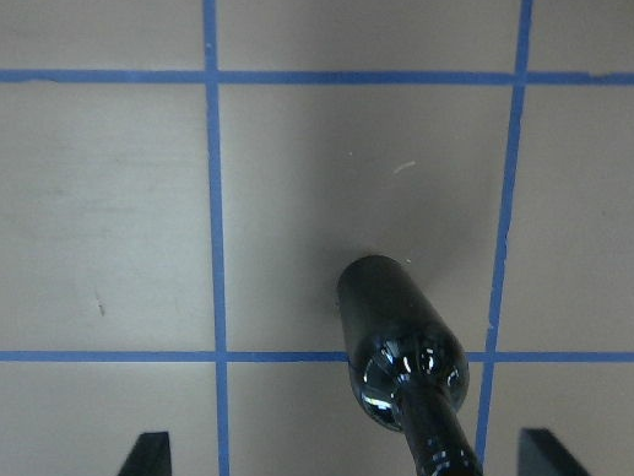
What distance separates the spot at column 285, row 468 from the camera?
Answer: 0.537 m
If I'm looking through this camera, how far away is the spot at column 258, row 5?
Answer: 0.426 m
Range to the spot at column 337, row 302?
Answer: 0.494 m
